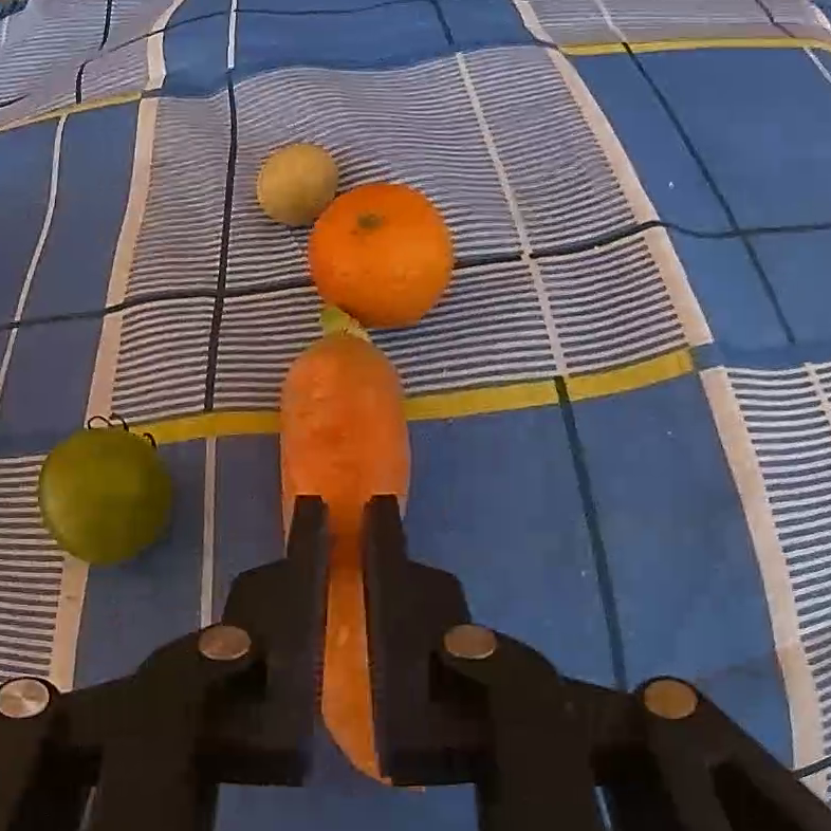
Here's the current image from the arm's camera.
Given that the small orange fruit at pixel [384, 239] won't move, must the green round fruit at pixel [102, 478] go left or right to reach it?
right

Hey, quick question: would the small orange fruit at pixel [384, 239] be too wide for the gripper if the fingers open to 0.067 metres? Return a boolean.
false

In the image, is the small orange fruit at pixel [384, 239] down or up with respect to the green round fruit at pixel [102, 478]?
up

